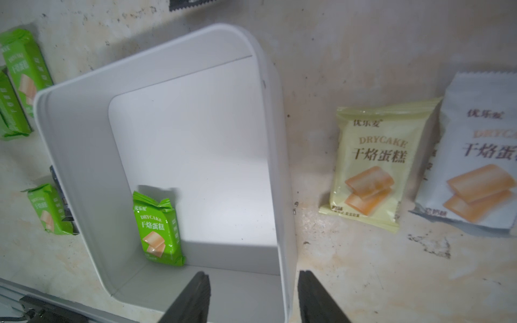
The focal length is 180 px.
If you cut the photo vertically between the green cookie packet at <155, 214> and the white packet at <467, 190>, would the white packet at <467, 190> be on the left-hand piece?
no
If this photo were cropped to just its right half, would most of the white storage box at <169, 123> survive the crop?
no
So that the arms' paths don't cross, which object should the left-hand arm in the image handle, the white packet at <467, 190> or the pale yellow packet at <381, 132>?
the pale yellow packet
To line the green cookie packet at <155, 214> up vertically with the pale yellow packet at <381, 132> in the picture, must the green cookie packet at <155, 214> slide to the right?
yes
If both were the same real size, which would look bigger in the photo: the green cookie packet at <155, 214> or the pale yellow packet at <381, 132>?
the pale yellow packet
